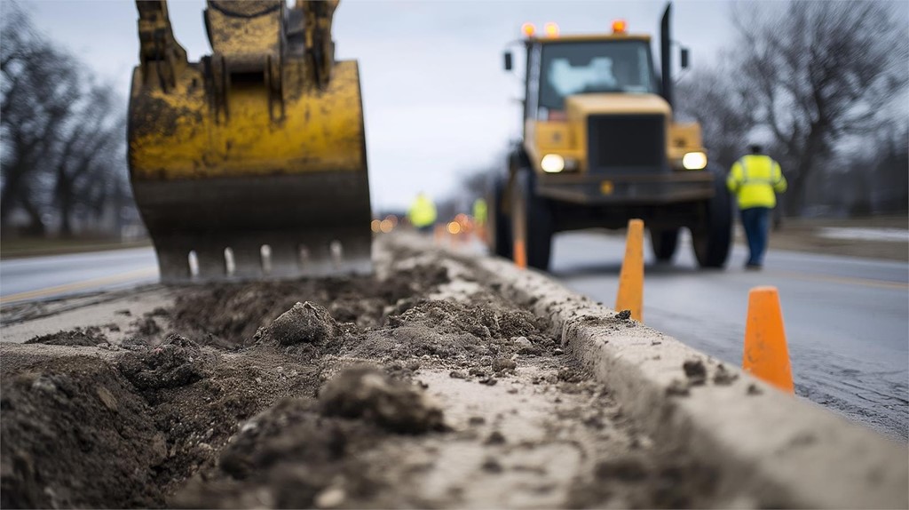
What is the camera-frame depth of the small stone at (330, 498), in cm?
199.5
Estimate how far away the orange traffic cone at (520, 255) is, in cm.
1052.3
